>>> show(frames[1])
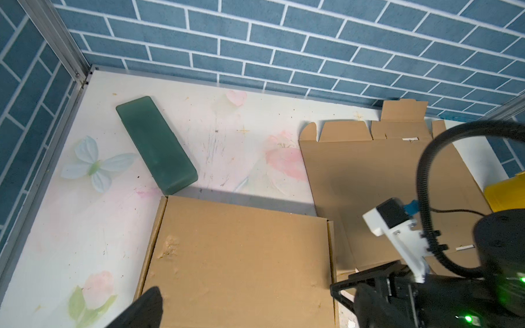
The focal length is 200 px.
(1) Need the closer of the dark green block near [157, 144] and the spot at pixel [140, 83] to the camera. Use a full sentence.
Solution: From the camera's viewpoint, the closer of the dark green block near [157, 144] and the spot at pixel [140, 83] is the dark green block near [157, 144].
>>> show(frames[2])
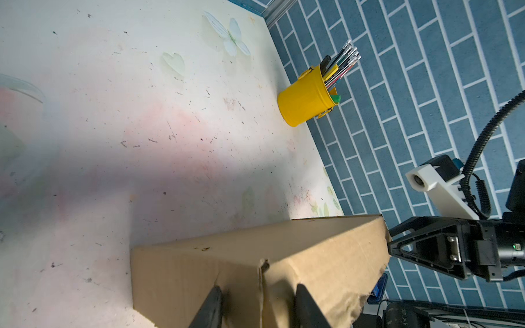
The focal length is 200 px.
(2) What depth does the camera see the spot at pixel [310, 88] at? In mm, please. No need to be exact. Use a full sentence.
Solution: The range from the camera to the spot at pixel [310, 88] is 462mm.
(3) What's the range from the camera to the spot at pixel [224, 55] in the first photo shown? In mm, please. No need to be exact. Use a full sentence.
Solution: The depth of the spot at pixel [224, 55] in the first photo shown is 476mm.
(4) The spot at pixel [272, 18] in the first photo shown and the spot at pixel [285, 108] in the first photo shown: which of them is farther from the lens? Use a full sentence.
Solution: Comparing the spot at pixel [272, 18] in the first photo shown with the spot at pixel [285, 108] in the first photo shown, the object at greater depth is the spot at pixel [285, 108] in the first photo shown.
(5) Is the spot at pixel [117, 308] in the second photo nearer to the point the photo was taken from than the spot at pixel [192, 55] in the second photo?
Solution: yep
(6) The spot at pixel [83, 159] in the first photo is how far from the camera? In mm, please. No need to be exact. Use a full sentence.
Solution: The spot at pixel [83, 159] in the first photo has a depth from the camera of 348mm.
